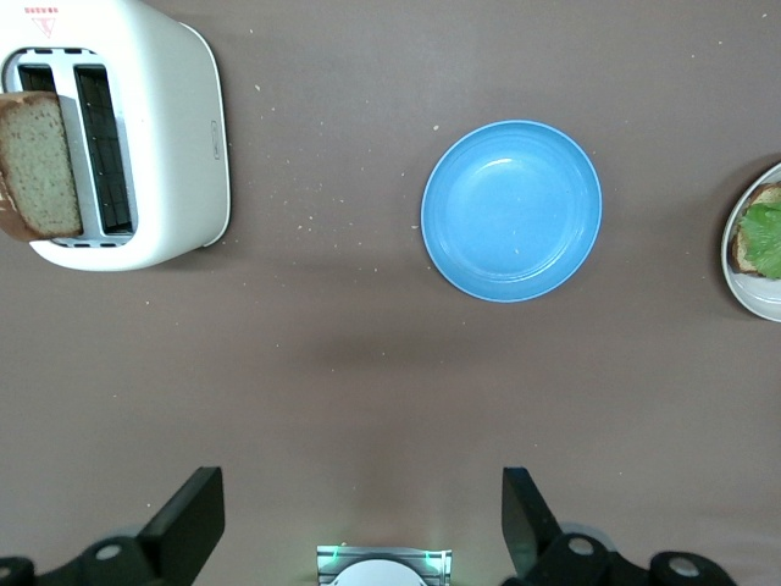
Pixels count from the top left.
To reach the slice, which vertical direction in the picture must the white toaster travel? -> Down.
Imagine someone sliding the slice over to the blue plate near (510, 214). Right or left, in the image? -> Right.
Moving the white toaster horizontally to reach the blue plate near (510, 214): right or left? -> Right.
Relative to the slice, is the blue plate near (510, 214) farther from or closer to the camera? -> Farther.
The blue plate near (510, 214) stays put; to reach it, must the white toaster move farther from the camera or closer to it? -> Farther.
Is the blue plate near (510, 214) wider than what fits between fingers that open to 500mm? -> No.
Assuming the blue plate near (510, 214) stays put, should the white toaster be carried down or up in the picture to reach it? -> Down.
